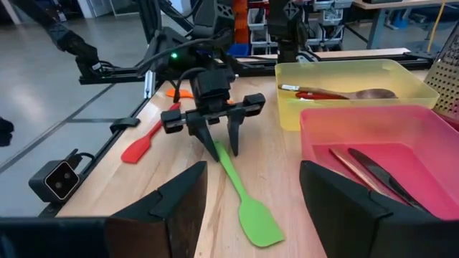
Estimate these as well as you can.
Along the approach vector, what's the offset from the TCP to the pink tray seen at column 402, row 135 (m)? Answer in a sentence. In the pointing direction, the distance still to close between the jaws and the pink tray seen at column 402, row 135 is 0.247 metres.
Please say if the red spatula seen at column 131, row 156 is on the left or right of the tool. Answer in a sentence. To reach the red spatula seen at column 131, row 156, the hand has to go left.
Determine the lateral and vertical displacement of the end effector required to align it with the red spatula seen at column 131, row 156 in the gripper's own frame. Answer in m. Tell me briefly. Move 0.184 metres to the left and 0.130 metres down.
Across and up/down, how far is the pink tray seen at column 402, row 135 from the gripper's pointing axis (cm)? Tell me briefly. You'd move 26.4 centimetres to the right and 8.2 centimetres down.
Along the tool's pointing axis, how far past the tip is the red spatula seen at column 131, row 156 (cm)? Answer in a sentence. Projected onto the approach axis, the distance from the fingertips to the red spatula seen at column 131, row 156 comes to 26.7 centimetres.
